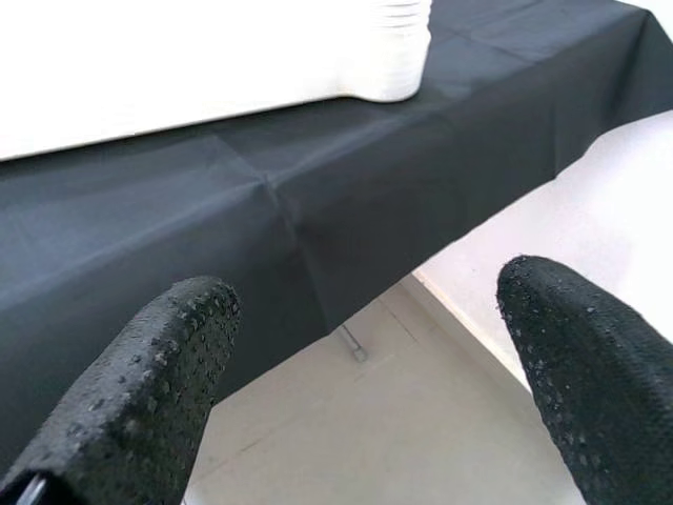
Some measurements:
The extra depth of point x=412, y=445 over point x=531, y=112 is 46.5 cm.
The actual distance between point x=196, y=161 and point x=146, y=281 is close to 7.8 cm.
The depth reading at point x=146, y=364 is 6.4 cm.
